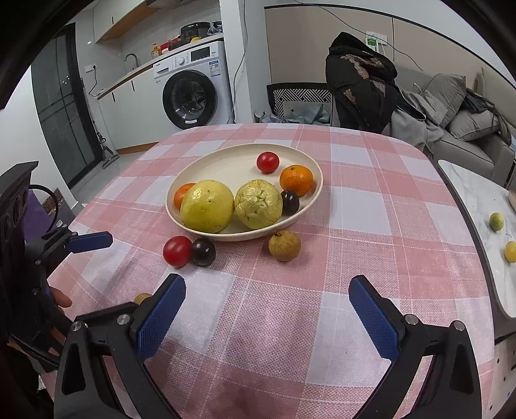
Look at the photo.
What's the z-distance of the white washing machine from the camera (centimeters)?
roughly 99.8 centimeters

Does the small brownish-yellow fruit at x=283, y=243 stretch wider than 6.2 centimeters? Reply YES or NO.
NO

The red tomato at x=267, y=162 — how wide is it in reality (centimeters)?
roughly 3.1 centimeters

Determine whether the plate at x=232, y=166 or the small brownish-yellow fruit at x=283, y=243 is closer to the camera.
the small brownish-yellow fruit

